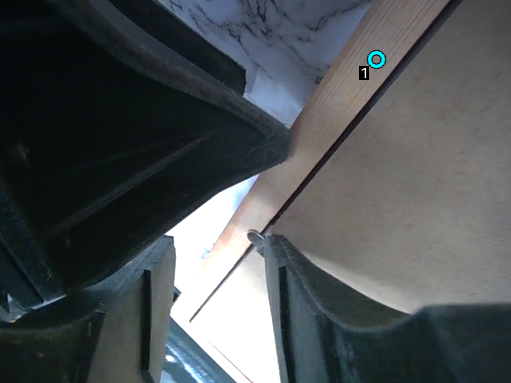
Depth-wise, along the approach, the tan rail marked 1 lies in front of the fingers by 1 centimeter.
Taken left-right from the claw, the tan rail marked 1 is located 4 centimeters right.
